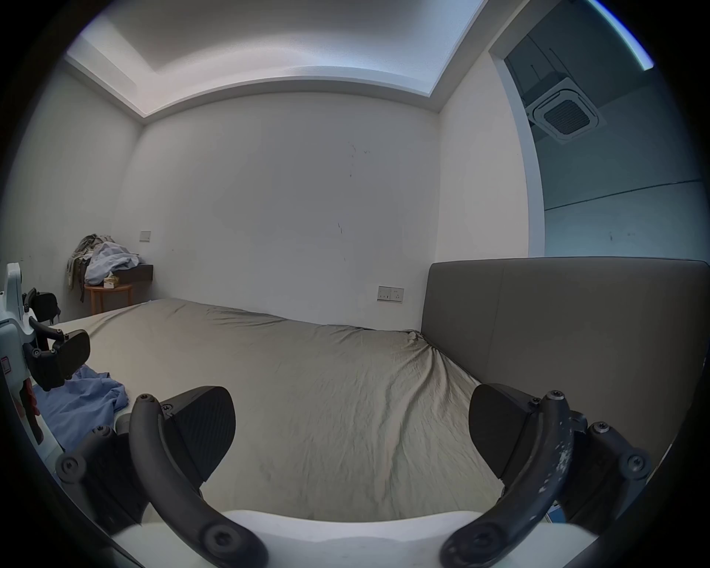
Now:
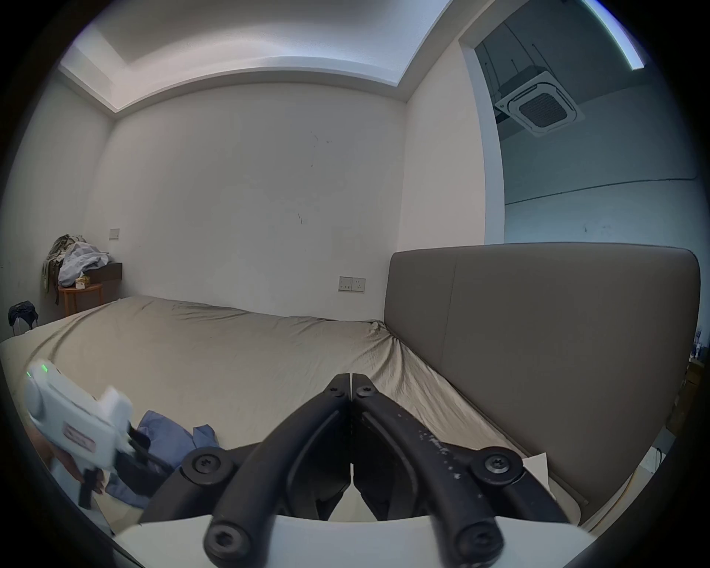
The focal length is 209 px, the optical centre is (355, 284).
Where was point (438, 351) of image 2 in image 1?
[482, 361]
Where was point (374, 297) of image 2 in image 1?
[411, 307]
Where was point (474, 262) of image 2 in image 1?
[520, 274]
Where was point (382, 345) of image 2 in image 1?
[423, 355]
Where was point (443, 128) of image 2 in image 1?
[481, 140]
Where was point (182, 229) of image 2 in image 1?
[217, 234]
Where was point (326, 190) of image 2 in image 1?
[365, 200]
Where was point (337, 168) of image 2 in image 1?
[375, 178]
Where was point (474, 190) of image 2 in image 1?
[516, 203]
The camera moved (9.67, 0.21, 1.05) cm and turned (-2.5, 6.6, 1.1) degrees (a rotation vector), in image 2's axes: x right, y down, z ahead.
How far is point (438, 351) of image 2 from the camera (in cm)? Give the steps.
In image 1: (482, 361)
Lens distortion: too large to triangulate
Depth ≈ 73.8 cm
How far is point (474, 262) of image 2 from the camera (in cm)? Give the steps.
In image 1: (520, 274)
Lens distortion: too large to triangulate
Depth ≈ 59.0 cm
